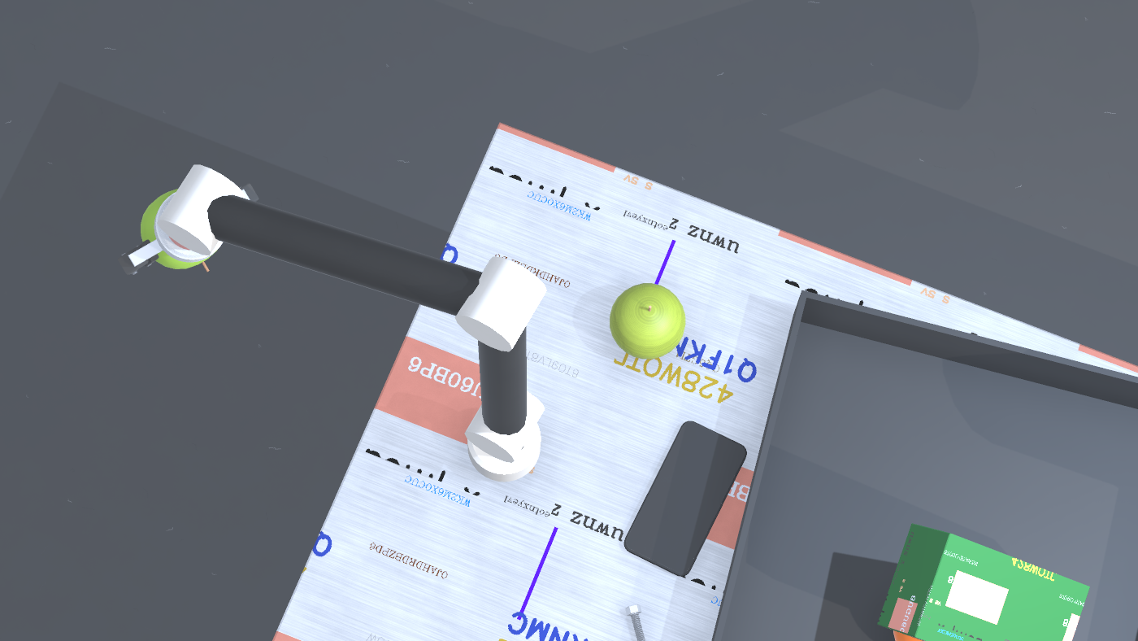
Which is closer to where the photo was taken from, the spot at pixel (345,8) or the box at (976,594)? -> box at (976,594)
what is distance of the phone at (685,499) to the camera
(Unit: metres) Roughly is fine. Just the number. -> 2.6
Is the spot at pixel (14,263) further away from the camera than the spot at pixel (998,584)? Return a boolean. -> true
i need the depth for the bolt at (636,621)
(Unit: metres) Roughly is fine. Just the number. -> 2.6
